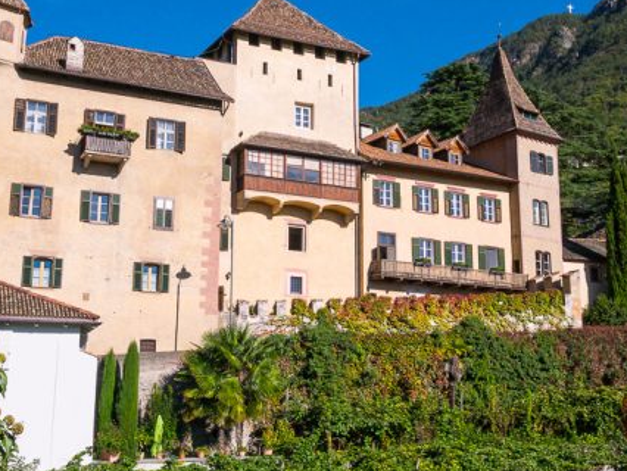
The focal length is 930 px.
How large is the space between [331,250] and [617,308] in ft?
45.3

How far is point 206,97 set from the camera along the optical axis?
124ft

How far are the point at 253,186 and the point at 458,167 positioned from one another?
11982 millimetres

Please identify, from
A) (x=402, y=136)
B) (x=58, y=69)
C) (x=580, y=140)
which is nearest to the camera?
(x=58, y=69)

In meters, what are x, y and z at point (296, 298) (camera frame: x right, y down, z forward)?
(-0.69, 2.58, 38.45)

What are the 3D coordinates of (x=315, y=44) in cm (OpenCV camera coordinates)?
(11, -869, 4244)

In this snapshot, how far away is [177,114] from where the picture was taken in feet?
124

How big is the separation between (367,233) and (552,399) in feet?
41.1

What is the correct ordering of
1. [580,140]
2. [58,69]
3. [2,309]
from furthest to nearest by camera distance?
[580,140]
[58,69]
[2,309]

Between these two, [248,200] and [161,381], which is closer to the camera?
[161,381]

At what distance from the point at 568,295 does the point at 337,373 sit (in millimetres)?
14363

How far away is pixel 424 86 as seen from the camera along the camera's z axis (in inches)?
2391

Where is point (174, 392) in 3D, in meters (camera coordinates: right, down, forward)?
(-4.62, 5.22, 31.22)

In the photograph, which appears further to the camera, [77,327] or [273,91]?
[273,91]

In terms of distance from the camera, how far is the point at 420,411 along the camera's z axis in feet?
103

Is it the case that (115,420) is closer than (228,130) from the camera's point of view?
Yes

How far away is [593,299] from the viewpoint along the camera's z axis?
47473 mm

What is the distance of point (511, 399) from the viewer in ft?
108

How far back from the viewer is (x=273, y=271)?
3942cm

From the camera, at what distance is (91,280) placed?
34.7 meters

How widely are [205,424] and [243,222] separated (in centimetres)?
1080

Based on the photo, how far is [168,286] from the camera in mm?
35791

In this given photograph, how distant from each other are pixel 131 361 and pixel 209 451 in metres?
4.02
